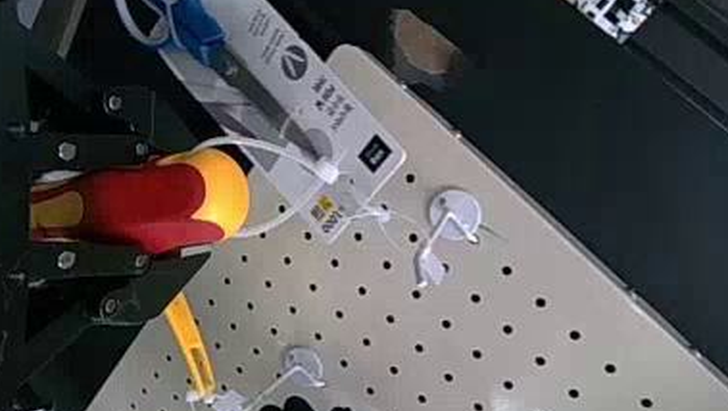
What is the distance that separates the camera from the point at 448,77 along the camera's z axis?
27.2 centimetres

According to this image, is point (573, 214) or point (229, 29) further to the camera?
point (573, 214)

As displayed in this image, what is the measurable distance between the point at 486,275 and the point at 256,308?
0.201m

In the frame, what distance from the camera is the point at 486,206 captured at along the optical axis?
0.865 feet

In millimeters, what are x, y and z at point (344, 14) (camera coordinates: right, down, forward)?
(-13, -134, 290)

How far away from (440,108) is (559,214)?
10.4 cm

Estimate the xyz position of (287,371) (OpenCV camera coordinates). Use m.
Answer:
(-0.064, 0.140, 0.351)

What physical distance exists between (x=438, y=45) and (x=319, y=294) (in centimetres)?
20.5

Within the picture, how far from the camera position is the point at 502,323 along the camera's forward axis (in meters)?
0.273

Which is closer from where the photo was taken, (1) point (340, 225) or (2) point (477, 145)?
(1) point (340, 225)

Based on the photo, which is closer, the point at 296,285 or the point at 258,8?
the point at 258,8

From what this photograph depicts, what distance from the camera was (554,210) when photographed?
264 millimetres

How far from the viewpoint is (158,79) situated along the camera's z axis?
370mm

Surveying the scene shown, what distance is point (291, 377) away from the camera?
1.173 feet

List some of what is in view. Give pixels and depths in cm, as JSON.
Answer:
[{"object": "handle", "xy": [154, 202], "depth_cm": 11.7}]

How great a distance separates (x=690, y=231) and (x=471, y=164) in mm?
135

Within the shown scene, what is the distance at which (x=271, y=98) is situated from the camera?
0.228m

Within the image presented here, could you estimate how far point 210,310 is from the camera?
15.12 inches
